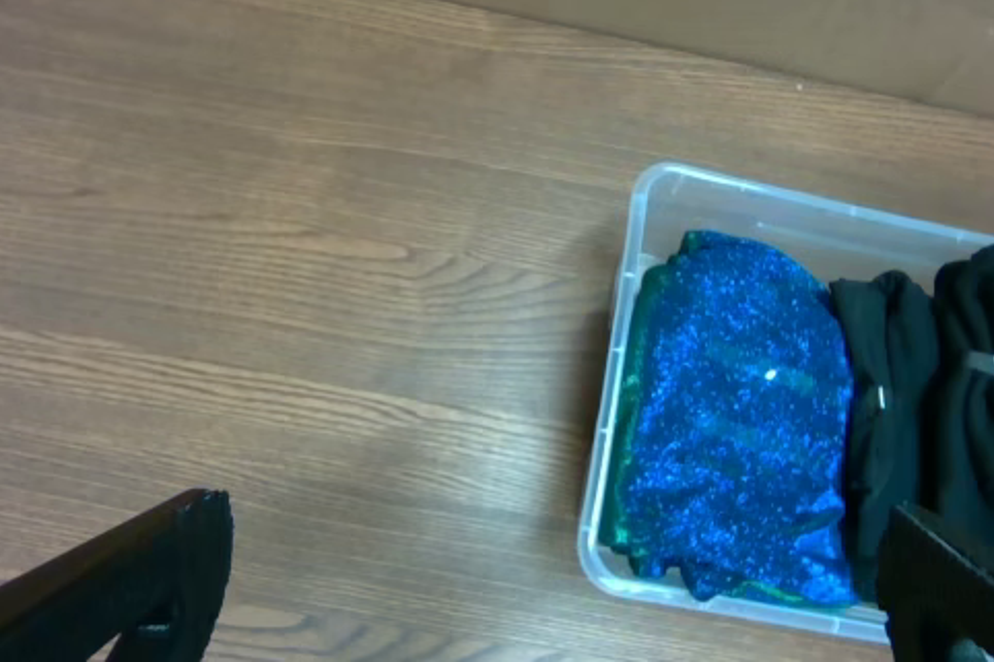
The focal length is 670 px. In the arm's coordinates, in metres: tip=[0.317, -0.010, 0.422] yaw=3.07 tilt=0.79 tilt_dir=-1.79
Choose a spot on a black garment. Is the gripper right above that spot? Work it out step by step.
Black garment: pixel (885, 312)
Where the gripper would land: (465, 518)
Error right in the picture ≈ 0.278 m
Error up in the picture ≈ 0.137 m
Picture right, in the arm's axes = (cos(yaw), sin(yaw)) = (cos(3.07), sin(3.07)) = (-0.997, 0.072)
Picture up, in the arm's axes = (-sin(yaw), cos(yaw)) = (-0.072, -0.997)
Move = error right × picture right + error up × picture up = 0.278 × (-0.997, 0.072) + 0.137 × (-0.072, -0.997) = (-0.287, -0.117) m
Goal = tip + move = (0.317, -0.010) + (-0.287, -0.117) = (0.030, -0.127) m
Length of the move = √((-0.287)² + (-0.117)²) = 0.310 m
Lined up (within 0.02 m)? 0.310 ≥ 0.02, so no
